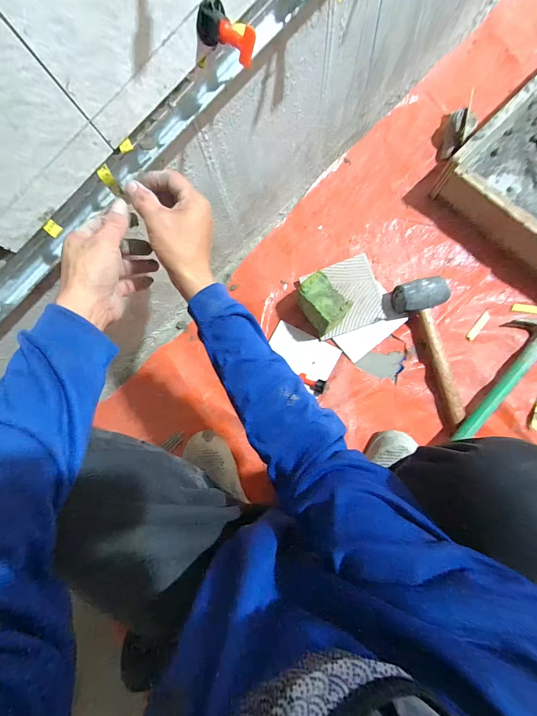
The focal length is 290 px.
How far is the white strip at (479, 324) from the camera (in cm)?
57.7
